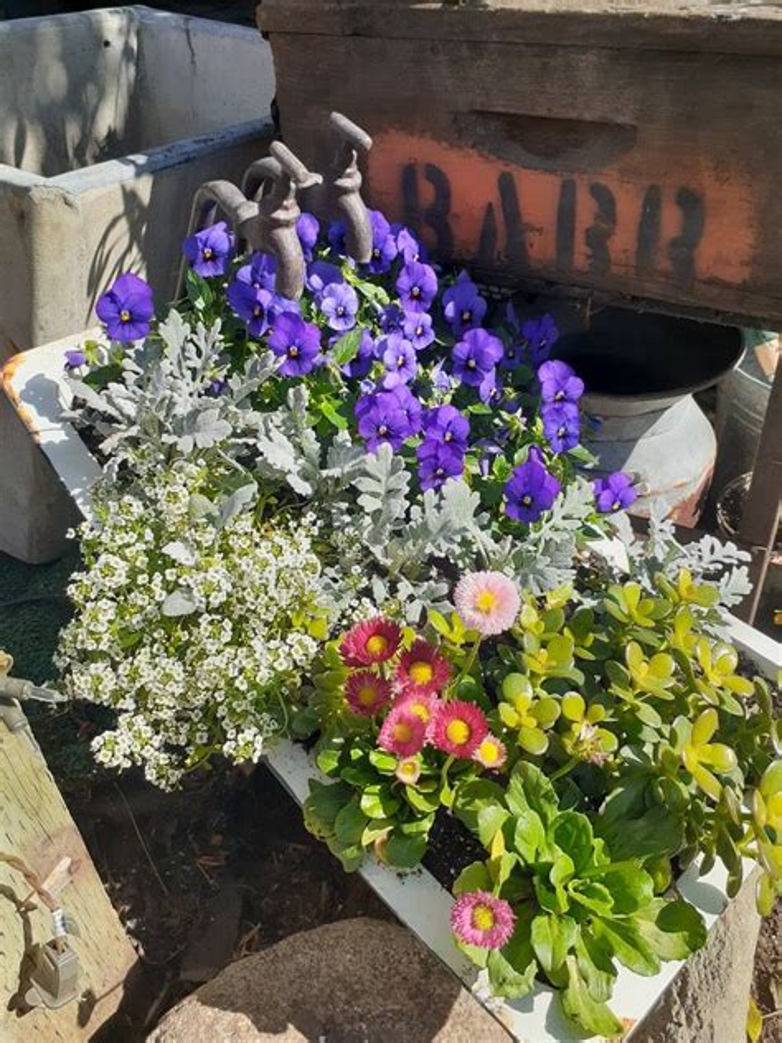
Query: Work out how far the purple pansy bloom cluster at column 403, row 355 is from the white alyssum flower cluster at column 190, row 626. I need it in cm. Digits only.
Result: 29.3
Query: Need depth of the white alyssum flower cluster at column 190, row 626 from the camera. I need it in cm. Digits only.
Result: 107.2
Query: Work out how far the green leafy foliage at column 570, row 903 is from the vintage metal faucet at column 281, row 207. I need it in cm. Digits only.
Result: 56.8
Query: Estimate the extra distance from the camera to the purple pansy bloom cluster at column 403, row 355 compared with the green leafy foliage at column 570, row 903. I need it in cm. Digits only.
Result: 25.9
